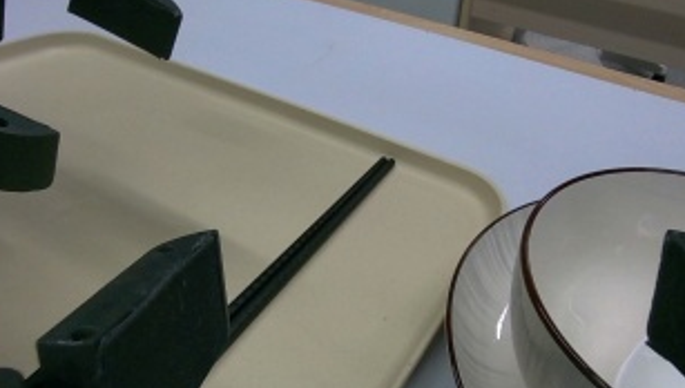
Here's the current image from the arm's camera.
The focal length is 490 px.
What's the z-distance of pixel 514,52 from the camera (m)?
0.499 m.
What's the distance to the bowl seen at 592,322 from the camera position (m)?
0.160 m.
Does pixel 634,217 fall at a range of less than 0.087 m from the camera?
Nope.
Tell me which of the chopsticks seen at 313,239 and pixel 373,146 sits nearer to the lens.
The chopsticks seen at 313,239.
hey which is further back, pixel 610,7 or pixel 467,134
Pixel 610,7.
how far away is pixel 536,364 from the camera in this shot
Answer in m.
0.116 m.
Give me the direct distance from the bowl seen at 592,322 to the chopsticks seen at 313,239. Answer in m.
0.123 m.
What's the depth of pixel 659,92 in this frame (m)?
0.430 m.
